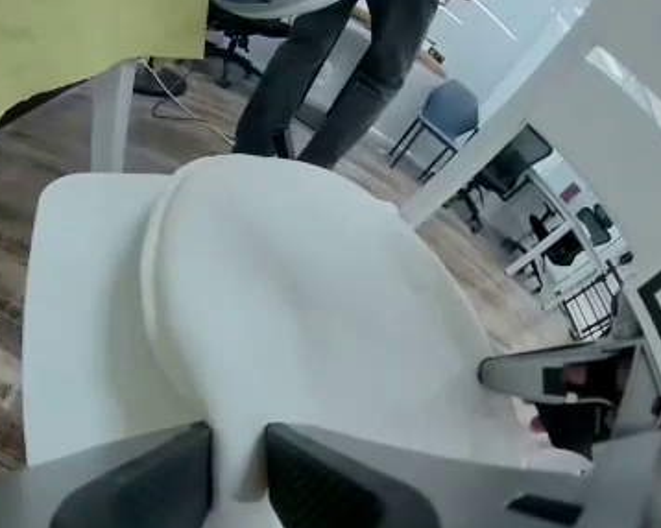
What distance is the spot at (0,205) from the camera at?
0.39 m
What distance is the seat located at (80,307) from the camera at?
0.10 m
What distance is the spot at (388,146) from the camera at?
2.54 m
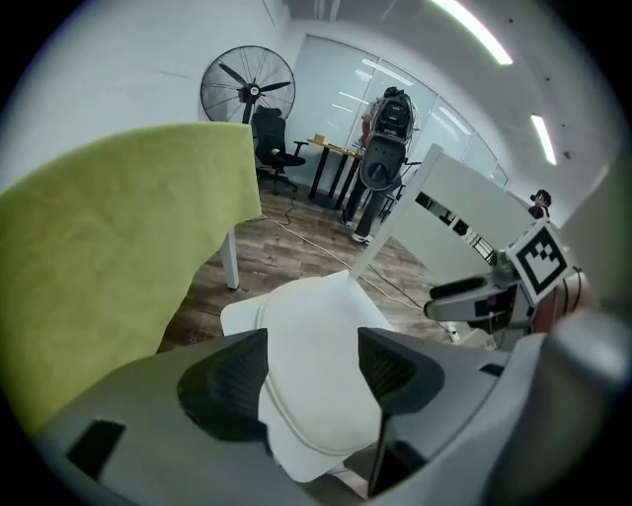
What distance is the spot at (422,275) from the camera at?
1.51 m
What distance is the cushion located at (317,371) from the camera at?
0.24 m
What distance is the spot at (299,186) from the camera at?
2.43 m
